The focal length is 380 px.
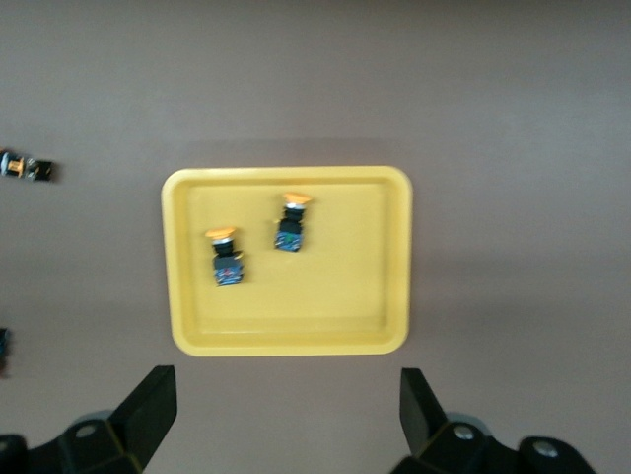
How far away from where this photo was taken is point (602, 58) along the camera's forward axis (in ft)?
1.67

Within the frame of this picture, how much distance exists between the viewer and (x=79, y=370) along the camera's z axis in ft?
1.89

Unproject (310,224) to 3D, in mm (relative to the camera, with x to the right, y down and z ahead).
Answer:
(-11, -20, 542)

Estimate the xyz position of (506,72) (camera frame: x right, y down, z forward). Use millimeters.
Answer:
(254, -224, 511)

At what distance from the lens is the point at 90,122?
1.714 feet

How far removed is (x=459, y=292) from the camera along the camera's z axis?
21.87 inches

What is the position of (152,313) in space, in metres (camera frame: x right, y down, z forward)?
(-0.245, 0.111, 0.563)

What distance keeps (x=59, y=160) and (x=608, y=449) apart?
0.93 meters

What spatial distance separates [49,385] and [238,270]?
35.6 cm

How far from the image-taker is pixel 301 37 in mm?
506

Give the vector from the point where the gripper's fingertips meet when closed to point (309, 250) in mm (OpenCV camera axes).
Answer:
(-2, -43, 384)

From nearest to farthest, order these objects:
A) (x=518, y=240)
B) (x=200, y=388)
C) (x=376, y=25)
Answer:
(x=376, y=25) < (x=518, y=240) < (x=200, y=388)

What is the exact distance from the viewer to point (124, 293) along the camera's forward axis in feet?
1.83

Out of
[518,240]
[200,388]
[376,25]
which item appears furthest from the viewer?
[200,388]

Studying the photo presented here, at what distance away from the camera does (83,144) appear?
527mm

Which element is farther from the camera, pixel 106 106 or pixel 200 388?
pixel 200 388

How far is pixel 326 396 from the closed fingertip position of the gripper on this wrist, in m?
0.46

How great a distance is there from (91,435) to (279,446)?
56.0cm

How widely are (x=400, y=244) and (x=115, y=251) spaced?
40.7cm

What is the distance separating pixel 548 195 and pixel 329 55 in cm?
36.1

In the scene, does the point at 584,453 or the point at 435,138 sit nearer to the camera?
the point at 435,138

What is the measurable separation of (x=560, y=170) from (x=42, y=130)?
2.372 feet

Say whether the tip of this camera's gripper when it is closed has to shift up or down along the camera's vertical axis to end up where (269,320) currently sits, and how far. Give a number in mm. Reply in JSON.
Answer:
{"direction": "down", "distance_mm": 61}

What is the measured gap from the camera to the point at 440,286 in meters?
0.55

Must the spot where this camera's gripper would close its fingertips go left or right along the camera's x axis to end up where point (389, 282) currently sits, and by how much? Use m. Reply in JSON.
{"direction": "right", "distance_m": 0.115}

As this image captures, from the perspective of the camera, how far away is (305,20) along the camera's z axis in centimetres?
50.3

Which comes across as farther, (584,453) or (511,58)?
(584,453)
